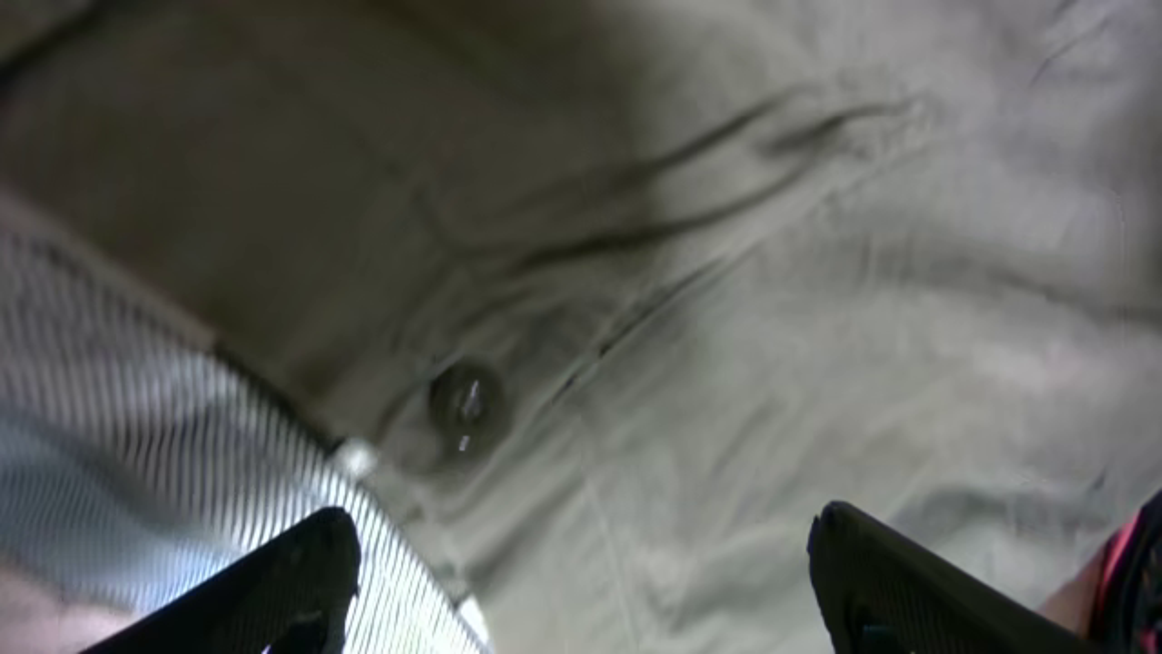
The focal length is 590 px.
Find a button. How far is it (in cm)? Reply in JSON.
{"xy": [465, 400], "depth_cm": 12.6}
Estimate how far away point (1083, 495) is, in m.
0.336
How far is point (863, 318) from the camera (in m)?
0.195
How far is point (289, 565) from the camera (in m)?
0.074
